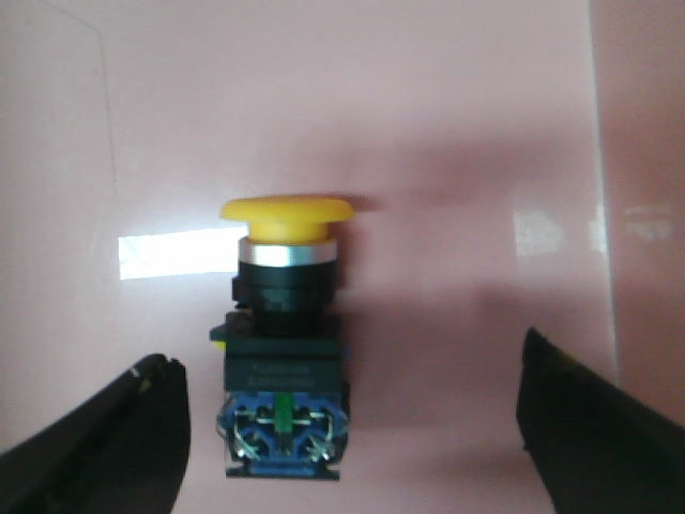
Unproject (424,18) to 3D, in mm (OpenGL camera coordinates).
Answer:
(28, 75, -176)

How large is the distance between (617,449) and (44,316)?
0.573ft

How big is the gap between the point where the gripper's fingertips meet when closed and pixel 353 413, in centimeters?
7.0

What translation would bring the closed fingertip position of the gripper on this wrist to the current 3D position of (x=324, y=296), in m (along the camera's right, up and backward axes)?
(-0.007, 0.017, -0.037)

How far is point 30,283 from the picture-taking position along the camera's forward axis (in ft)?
0.592

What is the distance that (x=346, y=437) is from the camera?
0.153 m

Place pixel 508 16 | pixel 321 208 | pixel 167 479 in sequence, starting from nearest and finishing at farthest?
1. pixel 167 479
2. pixel 321 208
3. pixel 508 16

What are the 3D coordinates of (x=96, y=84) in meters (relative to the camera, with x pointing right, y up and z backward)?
(-0.081, 0.054, -0.178)

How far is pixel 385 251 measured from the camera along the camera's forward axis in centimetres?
17.9

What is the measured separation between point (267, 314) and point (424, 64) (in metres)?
0.097

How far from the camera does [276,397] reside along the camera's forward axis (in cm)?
15.1

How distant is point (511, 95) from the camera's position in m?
0.176

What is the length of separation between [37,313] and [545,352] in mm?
162

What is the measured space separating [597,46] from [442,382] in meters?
0.121

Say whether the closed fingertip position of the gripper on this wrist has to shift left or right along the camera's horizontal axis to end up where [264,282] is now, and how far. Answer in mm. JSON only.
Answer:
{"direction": "left", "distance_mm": 24}

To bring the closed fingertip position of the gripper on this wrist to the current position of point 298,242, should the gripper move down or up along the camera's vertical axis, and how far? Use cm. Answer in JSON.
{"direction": "up", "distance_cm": 3.3}

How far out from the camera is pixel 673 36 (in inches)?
5.32

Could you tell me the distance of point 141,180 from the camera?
0.586 feet

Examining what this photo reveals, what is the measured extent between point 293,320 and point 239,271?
0.022m

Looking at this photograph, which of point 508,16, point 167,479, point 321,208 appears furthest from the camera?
point 508,16

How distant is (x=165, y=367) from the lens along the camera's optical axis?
0.106m

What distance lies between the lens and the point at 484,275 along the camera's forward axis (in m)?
0.179

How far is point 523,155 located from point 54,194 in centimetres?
15.8

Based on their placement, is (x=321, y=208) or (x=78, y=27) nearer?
(x=321, y=208)

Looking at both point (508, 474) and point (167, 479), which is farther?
point (508, 474)

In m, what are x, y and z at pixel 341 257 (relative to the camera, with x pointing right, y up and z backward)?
(0.001, -0.004, -0.180)

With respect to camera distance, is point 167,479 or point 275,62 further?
point 275,62
